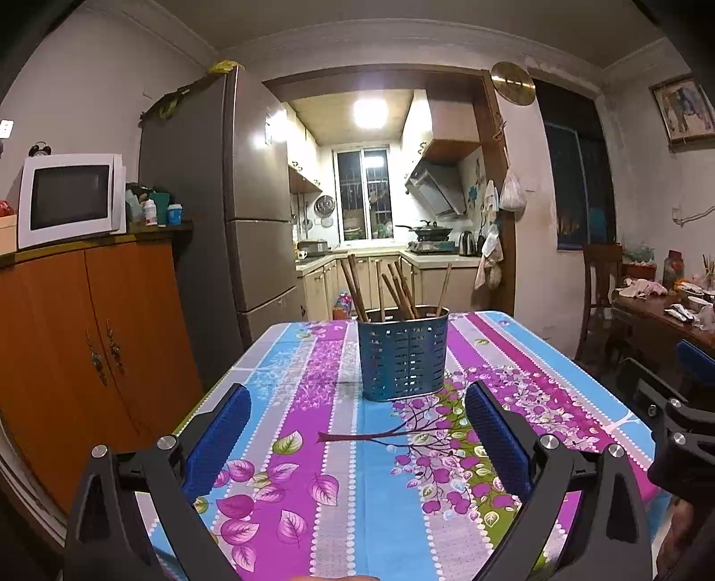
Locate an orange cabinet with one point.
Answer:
(90,349)

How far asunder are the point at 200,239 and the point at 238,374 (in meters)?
0.658

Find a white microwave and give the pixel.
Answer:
(69,199)

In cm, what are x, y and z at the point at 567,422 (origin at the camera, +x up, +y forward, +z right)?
(-18.3, 30.3, 32.8)

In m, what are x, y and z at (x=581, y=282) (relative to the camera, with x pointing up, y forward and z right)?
(0.158, 1.499, 1.628)

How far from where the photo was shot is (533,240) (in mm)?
1453

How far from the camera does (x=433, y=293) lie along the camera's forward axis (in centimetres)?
186.3

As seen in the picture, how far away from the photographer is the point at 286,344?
0.725 meters

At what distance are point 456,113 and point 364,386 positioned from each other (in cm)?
199.1

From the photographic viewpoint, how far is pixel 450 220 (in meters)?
2.679

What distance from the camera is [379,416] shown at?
40.9 centimetres

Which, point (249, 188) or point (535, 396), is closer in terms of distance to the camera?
point (535, 396)

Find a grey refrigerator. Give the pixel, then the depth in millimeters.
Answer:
(215, 201), 898 millimeters

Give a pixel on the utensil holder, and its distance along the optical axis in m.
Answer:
(403, 355), 0.429 m

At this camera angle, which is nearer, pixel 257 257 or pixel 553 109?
pixel 257 257

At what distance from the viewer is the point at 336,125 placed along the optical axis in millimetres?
2721

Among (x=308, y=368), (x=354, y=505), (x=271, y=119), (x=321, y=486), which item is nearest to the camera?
(x=354, y=505)

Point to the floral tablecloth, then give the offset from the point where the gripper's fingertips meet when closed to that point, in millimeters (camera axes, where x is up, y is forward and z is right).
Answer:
(313, 447), offset (-166, 216, -60)

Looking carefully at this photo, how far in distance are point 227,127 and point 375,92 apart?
182.7 centimetres

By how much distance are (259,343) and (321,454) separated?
484 mm

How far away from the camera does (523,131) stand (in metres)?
1.280

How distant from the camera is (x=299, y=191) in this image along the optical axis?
132.82 inches
